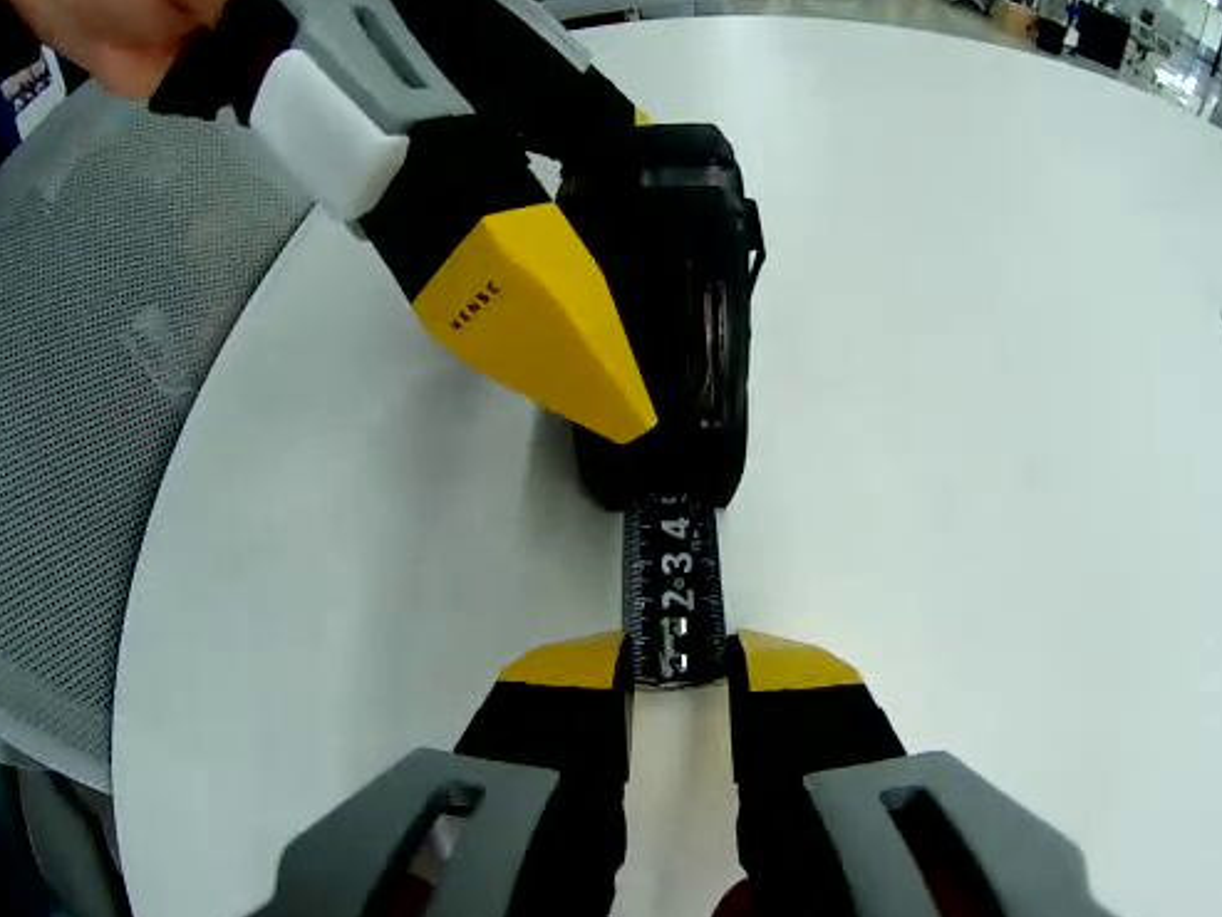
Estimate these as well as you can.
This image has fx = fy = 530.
The blade seen at (670, 578) and the case seen at (682, 311): distance (metres)? No need to be exact. Answer: 0.06 metres
Is the blade more than 0.04 metres in width? Yes or no? Answer: no
please estimate depth for the blade
I need it in metres. No need to be exact. Answer: 0.11 metres
Give the depth of the case relative to the camera. I need it in metres. No need to be exact. Answer: 0.11 metres
